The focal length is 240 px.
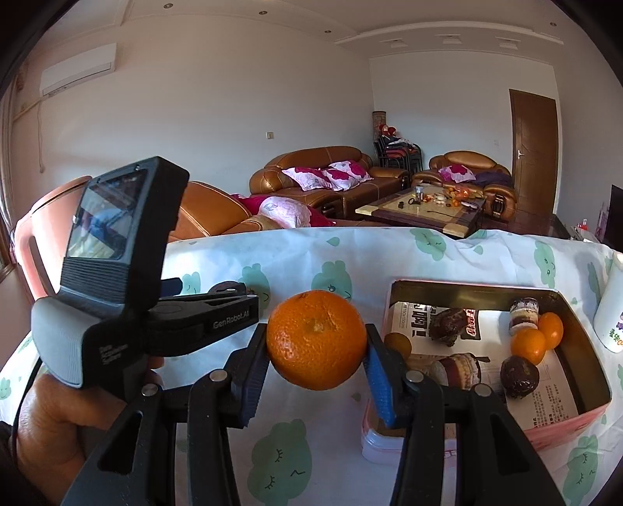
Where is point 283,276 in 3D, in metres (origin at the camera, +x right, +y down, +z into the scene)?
(-0.034, 0.010, 0.265)

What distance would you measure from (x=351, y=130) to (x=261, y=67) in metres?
1.880

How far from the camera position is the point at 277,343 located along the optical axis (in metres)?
0.099

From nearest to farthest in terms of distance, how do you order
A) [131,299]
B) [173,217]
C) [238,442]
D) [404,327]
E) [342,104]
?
1. [131,299]
2. [173,217]
3. [238,442]
4. [404,327]
5. [342,104]

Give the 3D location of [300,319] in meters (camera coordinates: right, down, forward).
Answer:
(-0.006, 0.022, 0.102)

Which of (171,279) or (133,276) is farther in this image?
(171,279)

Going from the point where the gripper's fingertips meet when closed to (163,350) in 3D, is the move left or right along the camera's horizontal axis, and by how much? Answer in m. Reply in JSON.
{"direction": "left", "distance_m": 0.072}

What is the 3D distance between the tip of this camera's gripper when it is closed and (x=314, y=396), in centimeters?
7.2

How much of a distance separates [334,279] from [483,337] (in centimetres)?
16.9

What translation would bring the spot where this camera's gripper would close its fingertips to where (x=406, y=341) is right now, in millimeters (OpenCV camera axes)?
(75, 24, 51)

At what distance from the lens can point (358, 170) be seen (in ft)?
9.546

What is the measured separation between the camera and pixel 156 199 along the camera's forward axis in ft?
0.303

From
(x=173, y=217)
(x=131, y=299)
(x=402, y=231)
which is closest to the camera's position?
(x=131, y=299)

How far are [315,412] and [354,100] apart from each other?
4.444 metres

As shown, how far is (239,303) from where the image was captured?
146mm

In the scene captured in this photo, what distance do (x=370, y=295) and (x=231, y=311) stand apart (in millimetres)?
151

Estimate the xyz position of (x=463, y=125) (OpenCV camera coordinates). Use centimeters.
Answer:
(250.6, -240.1, 289.2)

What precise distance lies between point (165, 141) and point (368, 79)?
3860 millimetres

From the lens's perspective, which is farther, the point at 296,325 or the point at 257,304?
the point at 257,304

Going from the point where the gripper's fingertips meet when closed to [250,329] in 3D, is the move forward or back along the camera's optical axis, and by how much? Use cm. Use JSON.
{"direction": "forward", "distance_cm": 11.1}

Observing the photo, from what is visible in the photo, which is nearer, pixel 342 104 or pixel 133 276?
pixel 133 276

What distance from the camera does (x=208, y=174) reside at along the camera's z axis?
213.8cm

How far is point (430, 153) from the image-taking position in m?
3.522

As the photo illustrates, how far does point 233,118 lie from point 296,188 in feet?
3.540

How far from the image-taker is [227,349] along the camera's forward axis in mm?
216

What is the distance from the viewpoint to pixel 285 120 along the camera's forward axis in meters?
2.584

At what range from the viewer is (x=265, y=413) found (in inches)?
6.11
